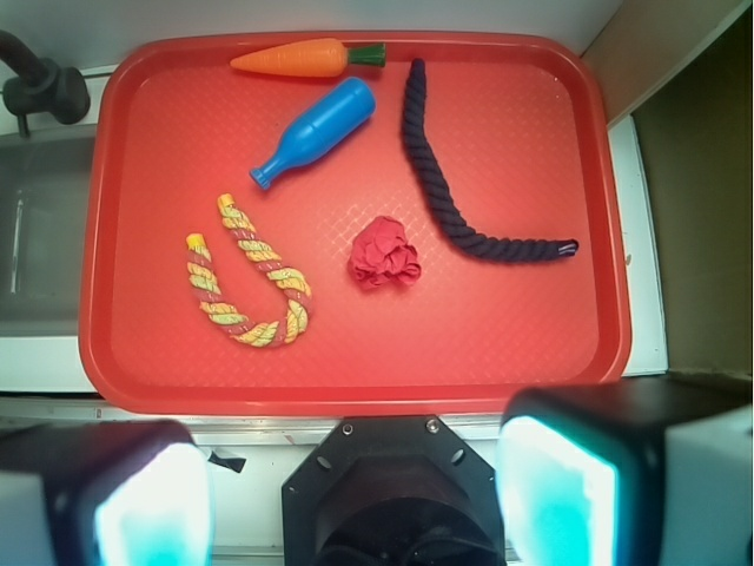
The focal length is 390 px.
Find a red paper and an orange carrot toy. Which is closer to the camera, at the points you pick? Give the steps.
Red paper: pixel (385, 255), depth ≈ 26.6 cm
Orange carrot toy: pixel (305, 57), depth ≈ 29.7 cm
Depths: 26.6 < 29.7
Closer to the camera: red paper
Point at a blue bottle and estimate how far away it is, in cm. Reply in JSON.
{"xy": [312, 131], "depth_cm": 27.7}
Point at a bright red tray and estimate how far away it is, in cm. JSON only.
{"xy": [530, 329], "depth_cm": 29.3}
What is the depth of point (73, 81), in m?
0.279
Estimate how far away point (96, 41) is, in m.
0.293
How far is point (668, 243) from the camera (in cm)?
30.4
